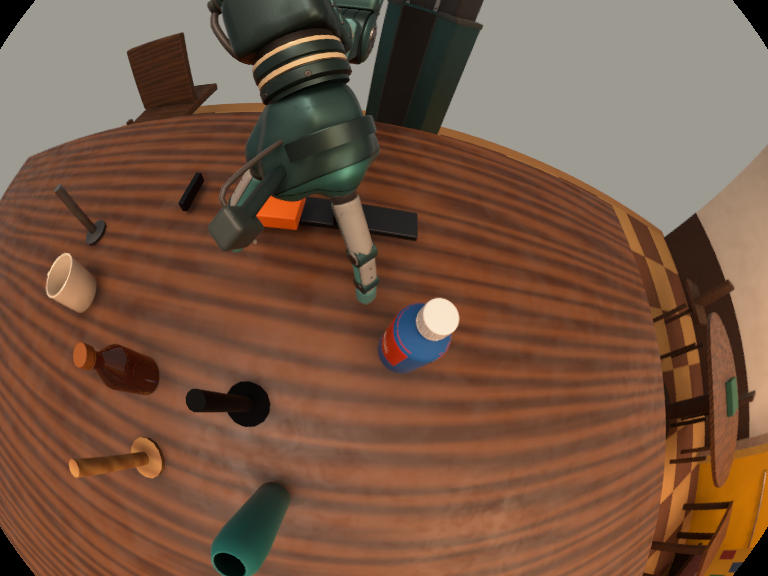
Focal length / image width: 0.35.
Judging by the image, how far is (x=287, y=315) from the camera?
13.04 inches

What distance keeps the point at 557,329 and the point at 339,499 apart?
42.2cm

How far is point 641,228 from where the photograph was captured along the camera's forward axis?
223.2 centimetres

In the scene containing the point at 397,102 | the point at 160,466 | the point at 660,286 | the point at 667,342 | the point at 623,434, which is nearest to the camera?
the point at 160,466

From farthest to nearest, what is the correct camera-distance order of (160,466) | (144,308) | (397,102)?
(397,102), (144,308), (160,466)

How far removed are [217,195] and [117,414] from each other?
38.2cm

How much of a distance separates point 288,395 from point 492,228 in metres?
0.43

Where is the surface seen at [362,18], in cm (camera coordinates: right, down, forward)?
(-2.9, -36.2, 23.8)

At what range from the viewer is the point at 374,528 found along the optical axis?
0.780 feet

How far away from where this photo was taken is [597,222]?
1.899ft

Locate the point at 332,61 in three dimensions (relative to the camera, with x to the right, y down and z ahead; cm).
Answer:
(-2.9, -12.5, 11.2)

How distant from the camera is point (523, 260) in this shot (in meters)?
0.45

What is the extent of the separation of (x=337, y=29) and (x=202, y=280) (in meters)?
0.34

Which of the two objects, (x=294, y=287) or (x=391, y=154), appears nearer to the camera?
(x=294, y=287)

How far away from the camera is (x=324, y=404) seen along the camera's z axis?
29.5 cm

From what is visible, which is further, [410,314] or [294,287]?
[294,287]

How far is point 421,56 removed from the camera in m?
0.50

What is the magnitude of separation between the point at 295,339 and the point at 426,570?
14.28 inches

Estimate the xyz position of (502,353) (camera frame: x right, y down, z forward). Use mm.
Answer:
(173, 96, 365)

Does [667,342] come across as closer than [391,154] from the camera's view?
No

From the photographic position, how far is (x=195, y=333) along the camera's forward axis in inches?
11.59

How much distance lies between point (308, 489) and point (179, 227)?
425 millimetres

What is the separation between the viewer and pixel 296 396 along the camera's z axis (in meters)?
0.29
